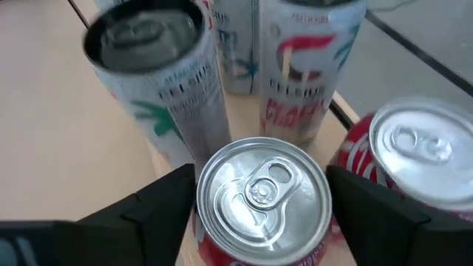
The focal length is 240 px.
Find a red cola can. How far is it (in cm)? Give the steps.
Pixel: (263, 188)
Edge pixels: (196, 201), (331, 201)
Apparent span = 331 − 196 = 135 px
Physical span ≈ 5.2 cm
Distance = focal length × physical span / apparent span = 240 × 5.2 / 135 = 9.2 cm
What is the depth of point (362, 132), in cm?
11.2
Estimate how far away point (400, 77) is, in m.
1.27
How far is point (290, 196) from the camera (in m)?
0.09
